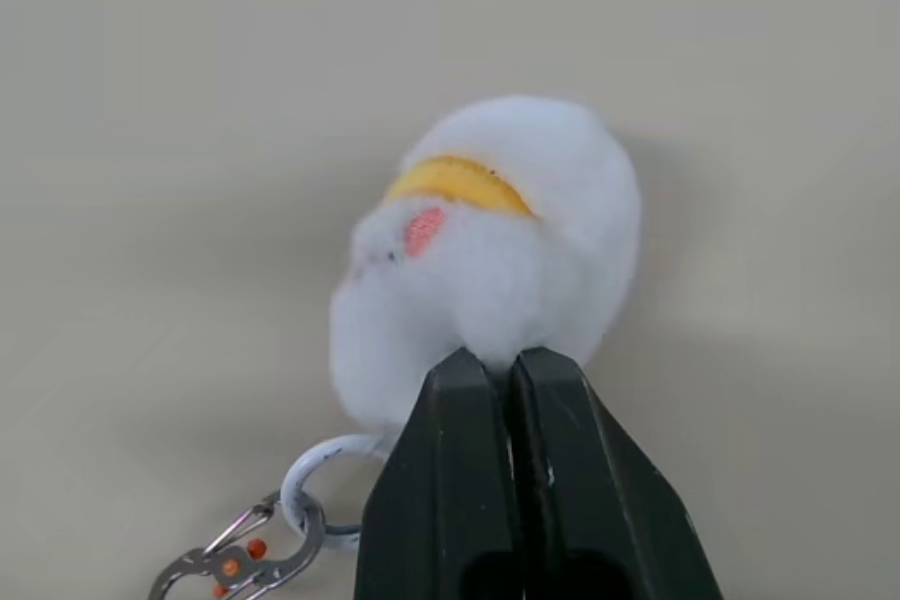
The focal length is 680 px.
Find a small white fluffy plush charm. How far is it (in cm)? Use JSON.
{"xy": [490, 247], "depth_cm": 8.9}
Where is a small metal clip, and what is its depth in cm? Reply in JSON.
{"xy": [235, 568], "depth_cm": 11.8}
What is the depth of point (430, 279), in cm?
9.1
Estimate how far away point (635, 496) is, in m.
0.07
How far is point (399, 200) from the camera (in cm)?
10.1
